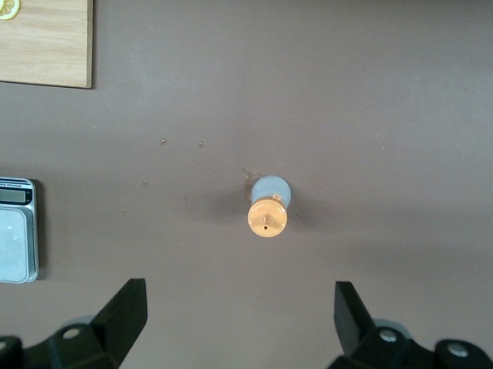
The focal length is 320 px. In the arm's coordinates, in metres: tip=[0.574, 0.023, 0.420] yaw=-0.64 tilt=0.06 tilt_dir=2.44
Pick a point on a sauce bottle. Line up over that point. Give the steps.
Sauce bottle: pixel (269, 208)
Where the gripper would land: (269, 181)
Error right in the image ≈ 0.004 m
Error up in the image ≈ -0.020 m
Image right, in the arm's axes = (cos(yaw), sin(yaw)) = (cos(-0.64), sin(-0.64)) = (0.802, -0.597)
Image up, in the arm's axes = (-sin(yaw), cos(yaw)) = (0.597, 0.802)
Move = error right × image right + error up × image up = 0.004 × (0.802, -0.597) + (-0.020) × (0.597, 0.802) = (-0.009, -0.018) m
Target = tip + move = (0.574, 0.023) + (-0.009, -0.018) = (0.565, 0.005) m
Distance to move = √((-0.009)² + (-0.018)²) = 0.02012 m
Lined up before the move (within 0.02 m)? 0.02012 ≥ 0.02, so no
